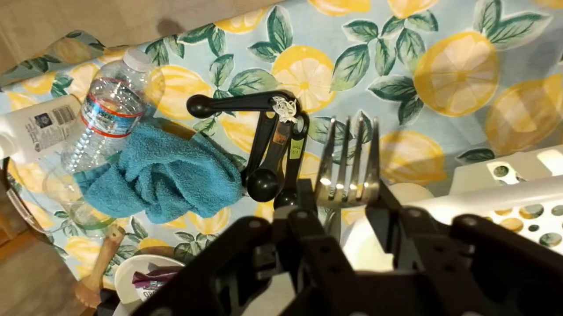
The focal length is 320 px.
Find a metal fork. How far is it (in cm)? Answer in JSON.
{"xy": [333, 202], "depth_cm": 15.8}
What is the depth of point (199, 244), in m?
0.509
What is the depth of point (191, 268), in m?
0.096
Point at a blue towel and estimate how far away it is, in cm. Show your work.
Position in the image: (170, 177)
Edges: (102, 165), (241, 187)
Size in the image = sqrt((241 - 102)**2 + (187 - 165)**2) = 141 px
Physical size ~ 18.1 cm
Depth = focal length * physical size / size in the image = 320 * 18.1 / 141 = 41.1 cm
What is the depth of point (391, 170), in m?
0.376
